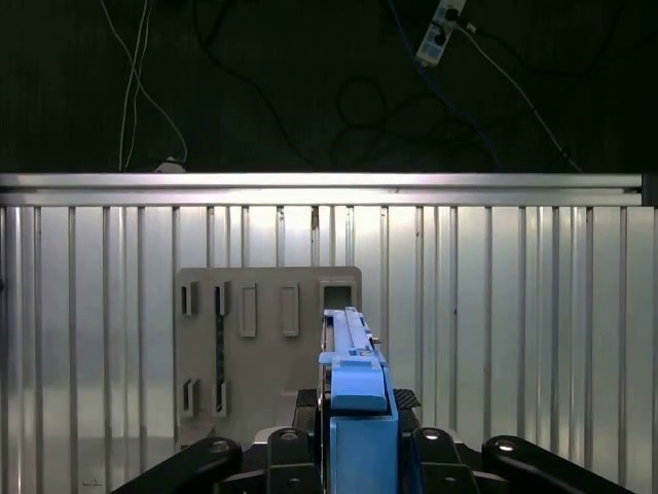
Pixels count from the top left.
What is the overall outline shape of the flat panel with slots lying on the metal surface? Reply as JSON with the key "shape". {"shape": "rectangle"}
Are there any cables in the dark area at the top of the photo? Yes, several cables lie in the dark area.
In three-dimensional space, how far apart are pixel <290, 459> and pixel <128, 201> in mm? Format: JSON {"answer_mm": 440}
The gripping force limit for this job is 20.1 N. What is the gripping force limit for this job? The gripping force limit is 20.1 N.
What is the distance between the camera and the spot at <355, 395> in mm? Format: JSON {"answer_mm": 125}
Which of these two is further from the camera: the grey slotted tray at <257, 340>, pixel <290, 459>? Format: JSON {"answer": "grey slotted tray at <257, 340>"}
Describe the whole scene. A black gripper holds a light blue object at the bottom of the view, above a ridged silver metal surface. A grey-beige panel with slots and raised parts lies on the metal. Beyond the metal edge is a dark area with loose cables and a power strip.
